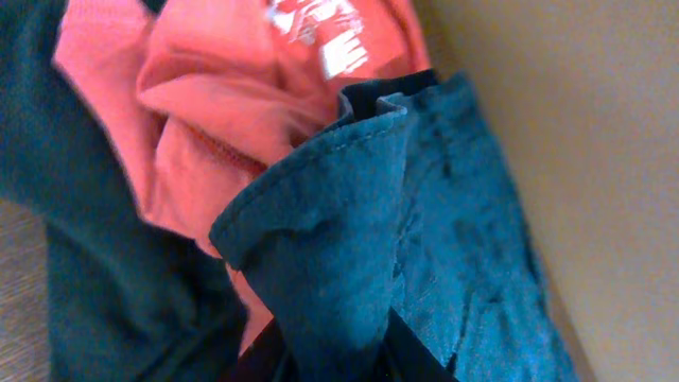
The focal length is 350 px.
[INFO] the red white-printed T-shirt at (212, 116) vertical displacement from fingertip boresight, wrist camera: 4 centimetres up
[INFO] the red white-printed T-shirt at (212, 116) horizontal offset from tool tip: 4 centimetres left
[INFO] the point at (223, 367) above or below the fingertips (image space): below
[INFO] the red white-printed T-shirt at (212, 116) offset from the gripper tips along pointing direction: 5 centimetres
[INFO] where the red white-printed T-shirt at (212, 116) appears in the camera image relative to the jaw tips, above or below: above
